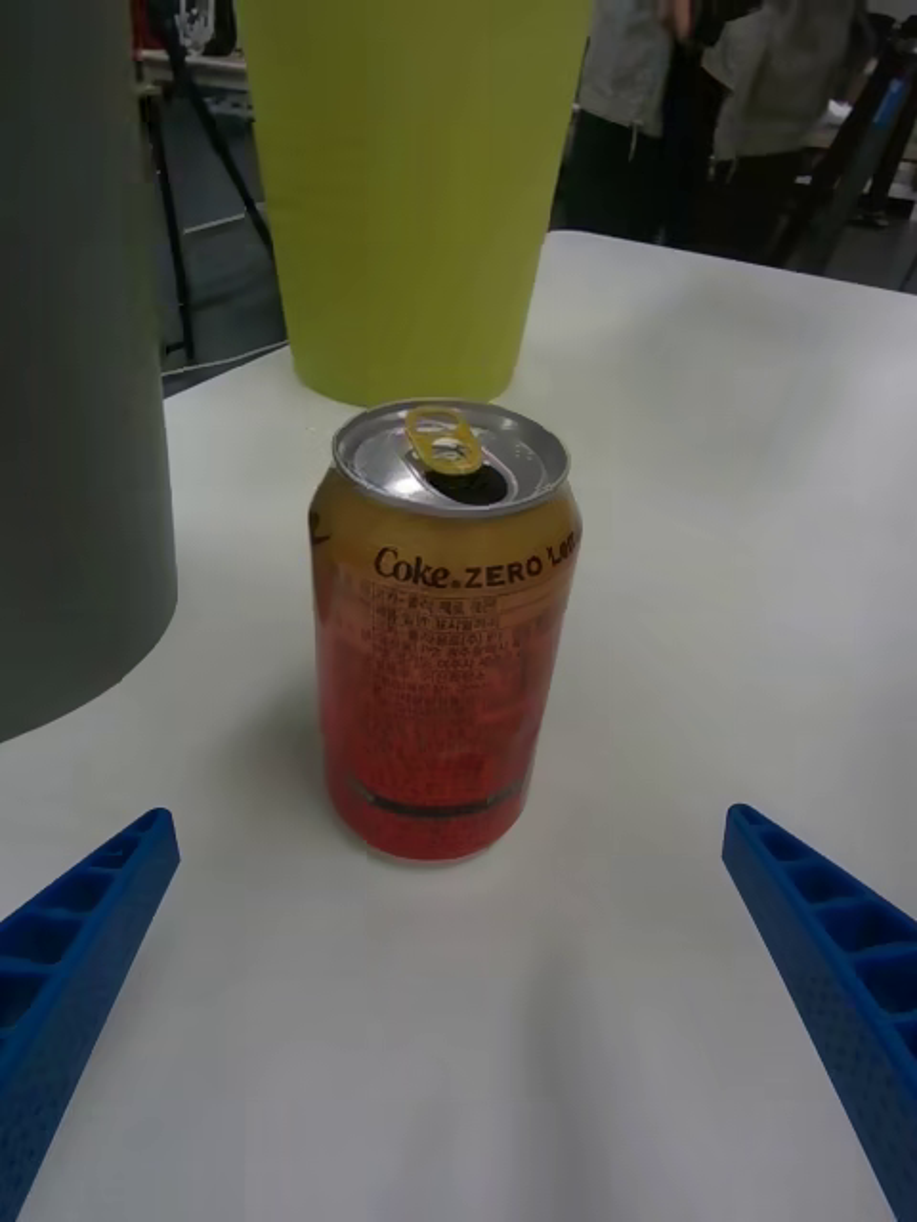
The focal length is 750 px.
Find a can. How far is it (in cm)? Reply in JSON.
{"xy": [442, 629], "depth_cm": 16.8}
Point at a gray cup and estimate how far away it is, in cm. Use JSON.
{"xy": [77, 363], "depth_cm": 21.2}
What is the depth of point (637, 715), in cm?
29.1
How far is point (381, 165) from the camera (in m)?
0.384
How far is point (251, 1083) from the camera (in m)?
0.185
